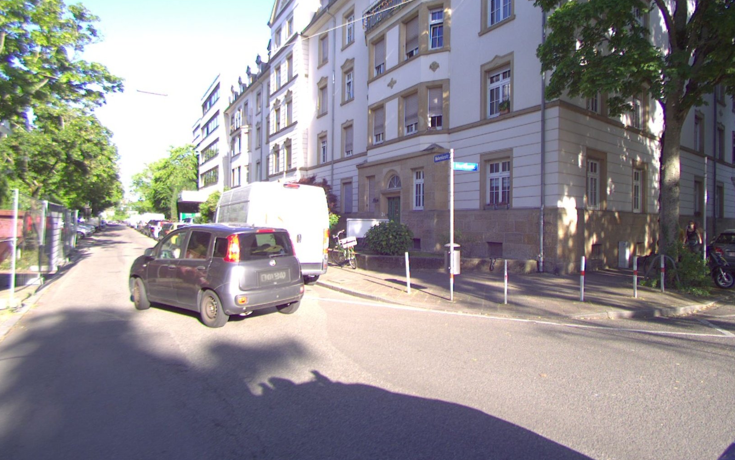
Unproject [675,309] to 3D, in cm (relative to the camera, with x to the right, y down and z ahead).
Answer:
(601, 149, 862)

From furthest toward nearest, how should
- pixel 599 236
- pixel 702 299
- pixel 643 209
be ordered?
pixel 643 209 → pixel 599 236 → pixel 702 299

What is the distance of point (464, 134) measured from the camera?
17.0 m

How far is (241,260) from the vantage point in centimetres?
661

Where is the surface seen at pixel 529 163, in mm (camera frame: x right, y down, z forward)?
(5224, -2072, 14327)

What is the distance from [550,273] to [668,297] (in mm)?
3875

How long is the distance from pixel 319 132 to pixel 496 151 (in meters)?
16.1

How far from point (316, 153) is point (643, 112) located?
746 inches

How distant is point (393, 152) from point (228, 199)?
9422mm

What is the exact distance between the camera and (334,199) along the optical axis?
25431 mm

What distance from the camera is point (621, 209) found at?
52.2 ft

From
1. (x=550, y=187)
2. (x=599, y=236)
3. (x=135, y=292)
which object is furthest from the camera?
(x=599, y=236)

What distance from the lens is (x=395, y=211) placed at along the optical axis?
20.8 m

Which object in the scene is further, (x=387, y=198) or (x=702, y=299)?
(x=387, y=198)

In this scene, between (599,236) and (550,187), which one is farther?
(599,236)

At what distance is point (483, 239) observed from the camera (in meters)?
16.1

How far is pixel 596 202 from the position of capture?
15.3 metres

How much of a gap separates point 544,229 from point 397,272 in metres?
4.72

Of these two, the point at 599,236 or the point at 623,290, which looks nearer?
the point at 623,290

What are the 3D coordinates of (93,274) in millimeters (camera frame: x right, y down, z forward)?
(-7971, 1245, 13503)

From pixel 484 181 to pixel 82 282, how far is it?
1263cm

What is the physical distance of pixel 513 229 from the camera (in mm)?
14841

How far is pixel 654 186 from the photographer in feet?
59.0
